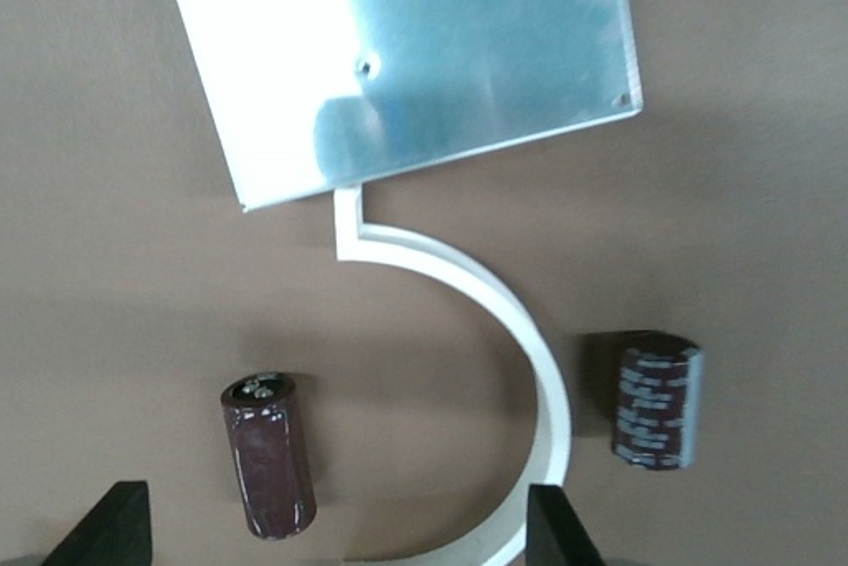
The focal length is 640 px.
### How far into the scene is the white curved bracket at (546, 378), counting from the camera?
About 23.6cm

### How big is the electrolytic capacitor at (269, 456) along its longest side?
About 6.6cm

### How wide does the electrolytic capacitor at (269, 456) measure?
About 2.8cm

